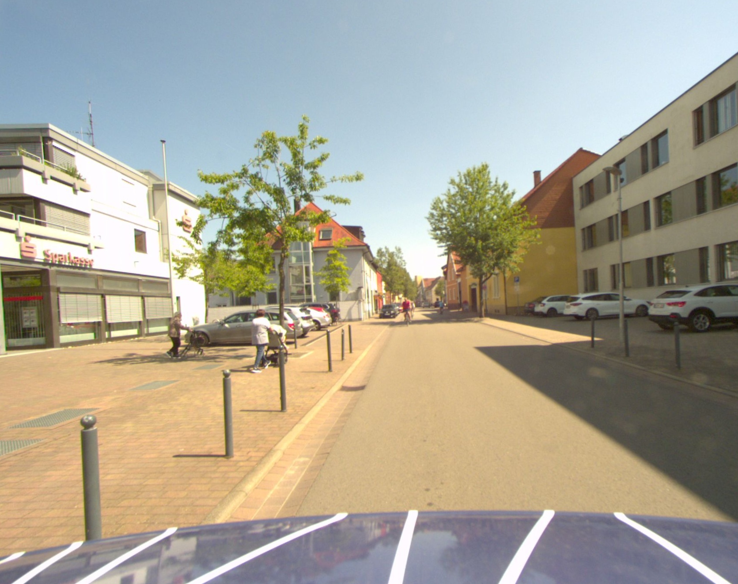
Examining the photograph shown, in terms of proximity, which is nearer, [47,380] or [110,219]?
[47,380]

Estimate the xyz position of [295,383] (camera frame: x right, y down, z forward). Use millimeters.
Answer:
(-1533, 2025, 8958)

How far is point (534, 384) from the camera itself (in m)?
7.34

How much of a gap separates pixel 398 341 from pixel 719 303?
1140 centimetres

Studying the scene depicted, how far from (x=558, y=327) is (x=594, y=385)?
1269 centimetres

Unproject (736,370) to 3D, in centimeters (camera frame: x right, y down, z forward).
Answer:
(721, 153, 702)

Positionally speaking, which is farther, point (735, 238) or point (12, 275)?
point (12, 275)

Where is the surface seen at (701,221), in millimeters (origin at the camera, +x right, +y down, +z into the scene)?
(15796, -3356, 17498)

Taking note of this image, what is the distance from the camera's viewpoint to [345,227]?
145ft

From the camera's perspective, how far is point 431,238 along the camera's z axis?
33.2 m

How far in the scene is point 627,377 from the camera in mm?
7517

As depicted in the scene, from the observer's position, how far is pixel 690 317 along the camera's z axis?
464 inches

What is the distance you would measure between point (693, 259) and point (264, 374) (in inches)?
803

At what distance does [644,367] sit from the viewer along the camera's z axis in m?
8.08

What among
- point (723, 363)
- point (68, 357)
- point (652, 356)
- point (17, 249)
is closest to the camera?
point (723, 363)

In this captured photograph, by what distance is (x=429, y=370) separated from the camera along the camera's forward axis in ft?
31.4

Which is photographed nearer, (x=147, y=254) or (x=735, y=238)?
(x=735, y=238)

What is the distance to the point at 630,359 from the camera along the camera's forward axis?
29.6 feet

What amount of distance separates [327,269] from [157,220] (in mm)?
11706

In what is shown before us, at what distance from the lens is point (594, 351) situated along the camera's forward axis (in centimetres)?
1054

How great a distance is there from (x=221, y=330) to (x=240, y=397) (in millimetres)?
9412

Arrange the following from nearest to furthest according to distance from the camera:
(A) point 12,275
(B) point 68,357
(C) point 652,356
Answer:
(C) point 652,356 → (B) point 68,357 → (A) point 12,275

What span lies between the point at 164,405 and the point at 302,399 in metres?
2.42
